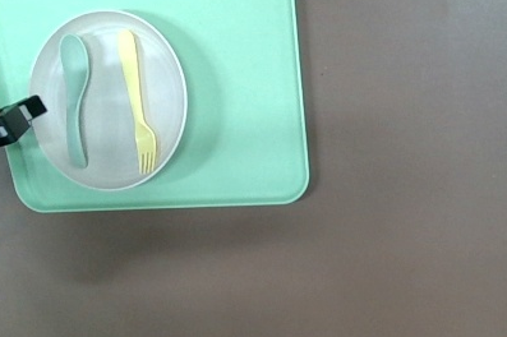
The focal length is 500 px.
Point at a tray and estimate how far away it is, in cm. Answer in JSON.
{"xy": [224, 12], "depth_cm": 52.7}
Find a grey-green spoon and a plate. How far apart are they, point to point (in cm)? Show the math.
Grey-green spoon: pixel (73, 47), depth ≈ 55.2 cm
Plate: pixel (106, 121), depth ≈ 58.3 cm
Difference across the image ≈ 8.3 cm
Depth difference = 58.3 − 55.2 = 3.1 cm
Total distance = √(difference across the image² + depth difference²) = √(8.3² + 3.1²) = 8.9 cm
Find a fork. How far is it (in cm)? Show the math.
Pixel: (127, 44)
Edge pixels: (125, 29), (150, 171)
Size in pixels = √((150 − 125)² + (171 − 29)²) = 144 px
Real size ≈ 16.2 cm
Distance = focal length × real size ÷ size in pixels = 500 × 16.2 ÷ 144 = 56.2 cm
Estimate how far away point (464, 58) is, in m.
0.499
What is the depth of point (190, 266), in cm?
61.8
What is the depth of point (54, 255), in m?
0.650
